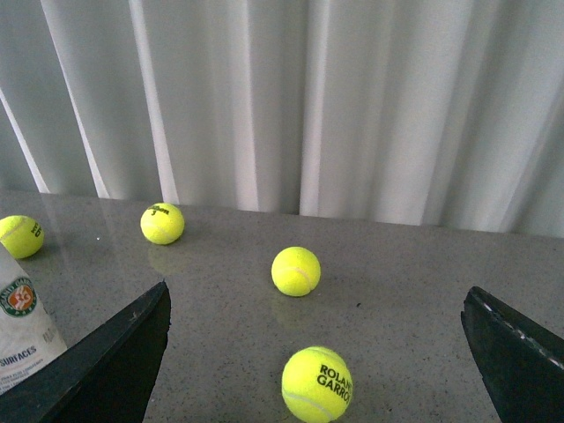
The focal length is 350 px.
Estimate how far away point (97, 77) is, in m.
0.598
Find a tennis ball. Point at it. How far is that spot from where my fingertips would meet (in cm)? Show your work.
Where the fingertips would meet: at (309, 294), depth ≈ 10.0 cm
Tennis ball: at (315, 376), depth ≈ 30.7 cm
Ahead = object depth - fingertip depth = 30.7 - 10.0 = 20.7 cm
Right of the fingertips ≈ 2.2 cm
Down from the fingertips ≈ 11.9 cm
Straight-line distance = sqrt(ahead^2 + right^2 + down^2) = sqrt(20.7^2 + 2.2^2 + 11.9^2) = 24.0 cm
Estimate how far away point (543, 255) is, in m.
0.593
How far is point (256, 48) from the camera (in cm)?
52.9
